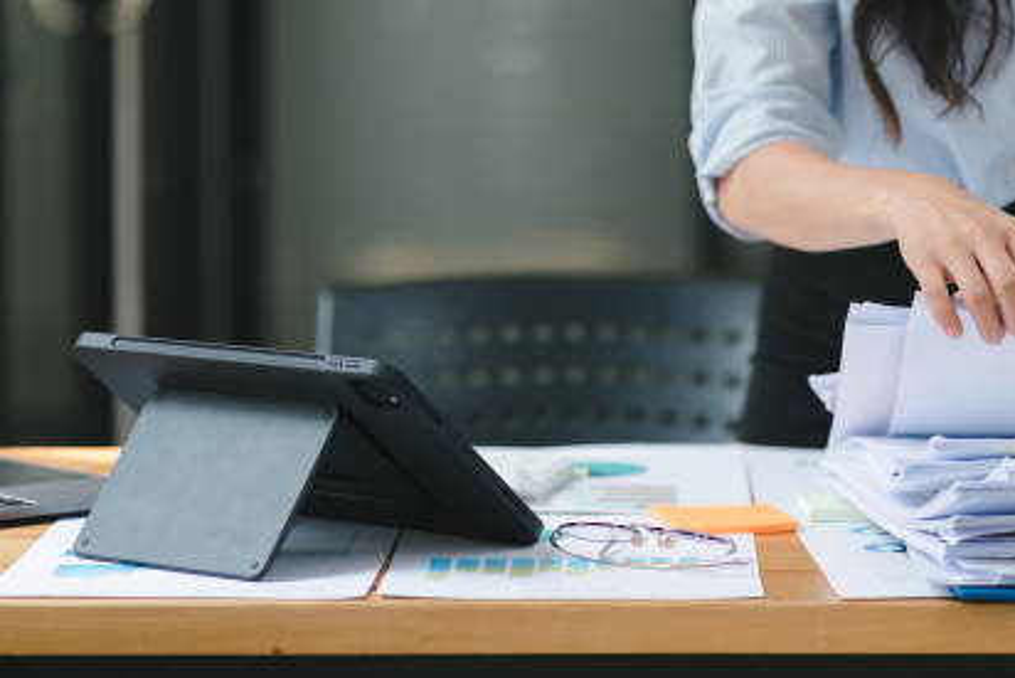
| the tablet stand measured width | 0.12 meters |
| the tablet stand at (208,481) distance from the tablet at (277,457) | 0.05 meters |
| the eyeglasses distance to camera | 1.25 meters |
| distance camera to the tablet | 1.19 meters |
